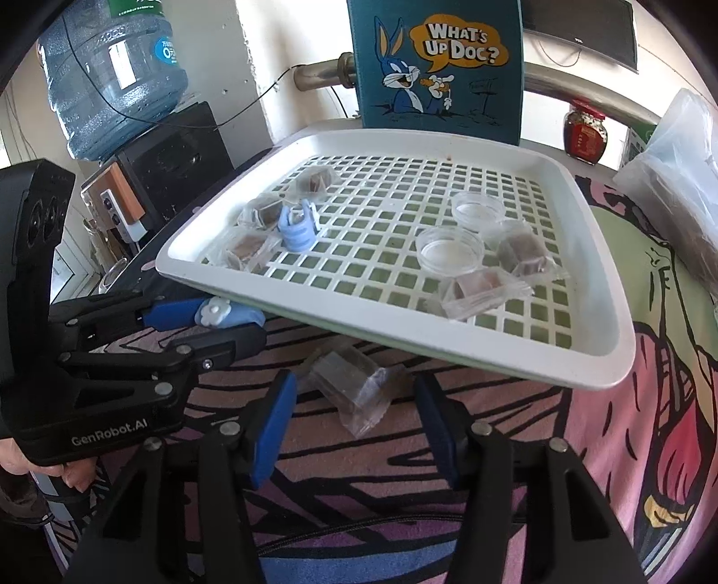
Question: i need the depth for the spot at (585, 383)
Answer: 74 millimeters.

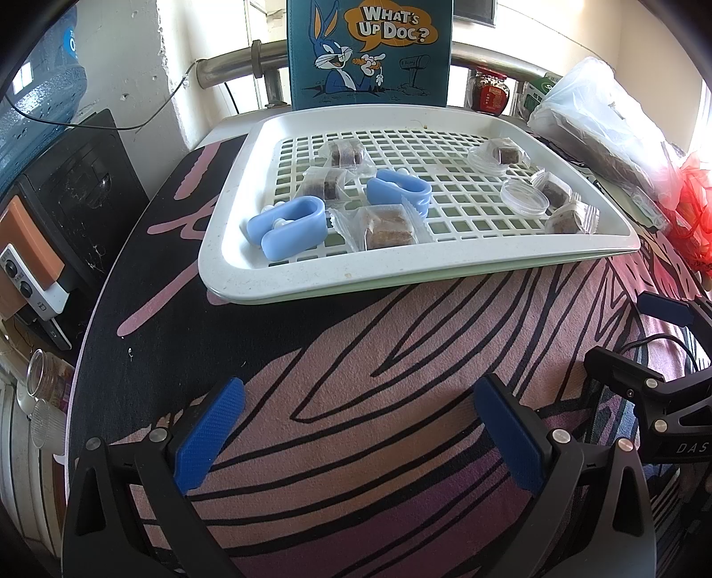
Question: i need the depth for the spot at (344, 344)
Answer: 123 millimeters.

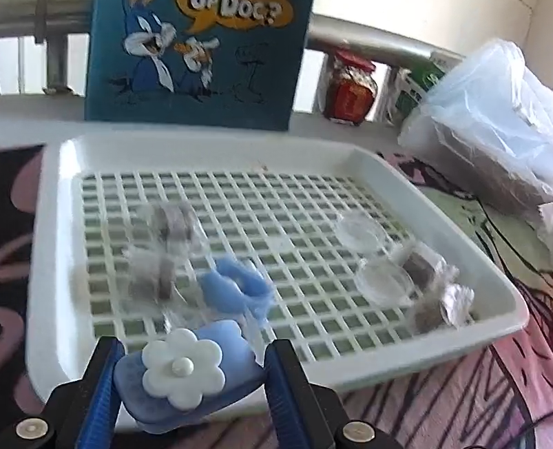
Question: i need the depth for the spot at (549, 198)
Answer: 452 millimeters.

